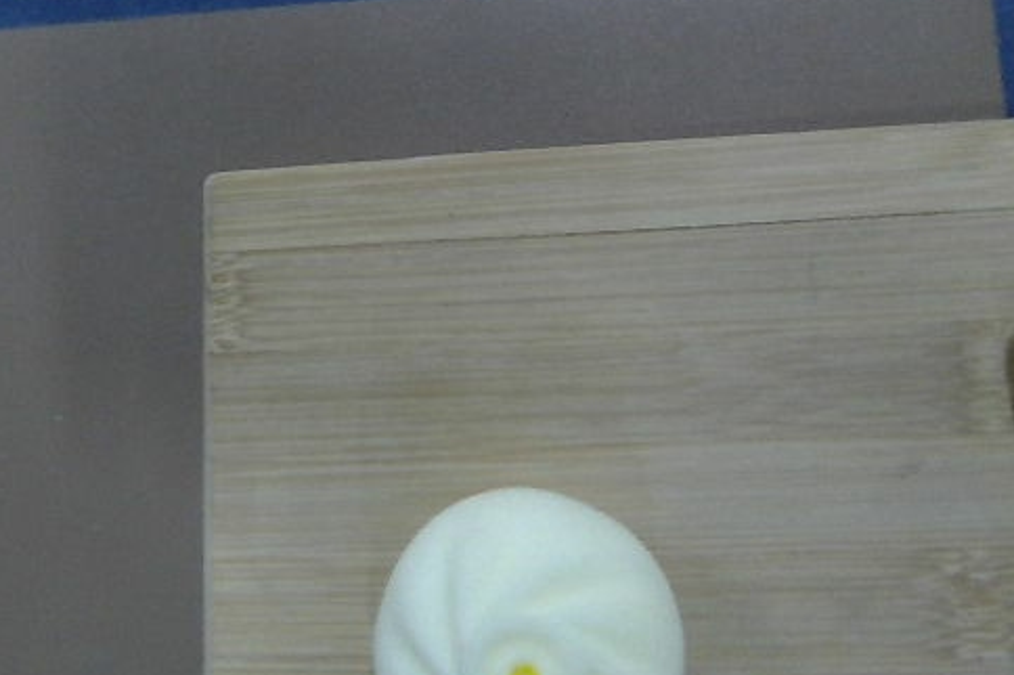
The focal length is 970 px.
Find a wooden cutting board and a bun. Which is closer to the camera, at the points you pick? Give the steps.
Wooden cutting board: at (656, 330), depth: about 20.9 cm
Bun: at (526, 596), depth: about 17.7 cm
Compare the depths: 17.7 < 20.9
Answer: bun
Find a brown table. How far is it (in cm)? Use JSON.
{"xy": [30, 330], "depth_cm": 24.3}
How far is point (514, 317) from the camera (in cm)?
21.4
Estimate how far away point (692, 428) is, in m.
0.21
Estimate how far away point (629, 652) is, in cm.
17.6
